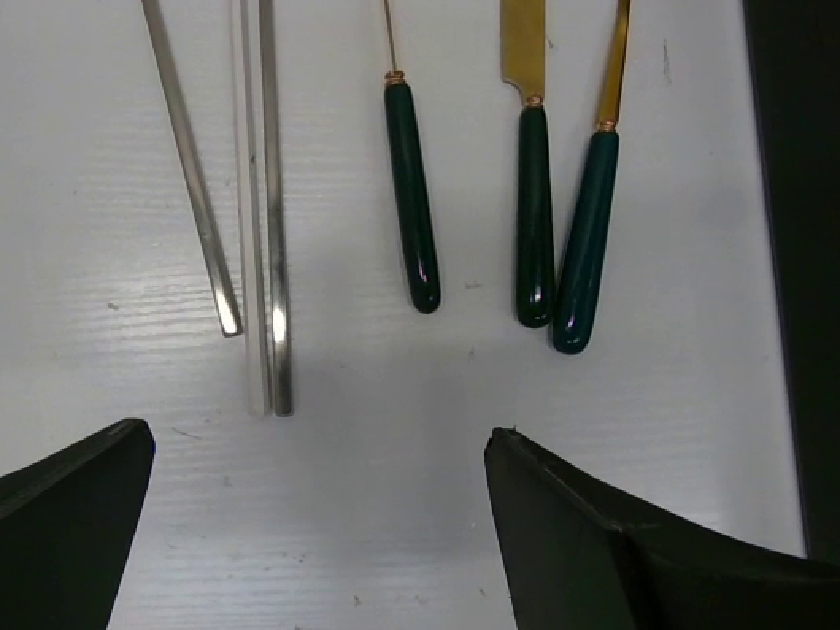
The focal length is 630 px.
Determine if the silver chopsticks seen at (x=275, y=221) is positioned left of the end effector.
yes
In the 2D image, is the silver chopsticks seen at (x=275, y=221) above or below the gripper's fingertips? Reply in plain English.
In the 2D image, the silver chopsticks seen at (x=275, y=221) is above the gripper's fingertips.
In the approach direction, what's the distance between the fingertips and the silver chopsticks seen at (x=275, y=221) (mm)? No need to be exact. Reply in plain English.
111 millimetres forward.
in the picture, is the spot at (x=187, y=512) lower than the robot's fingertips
Yes.
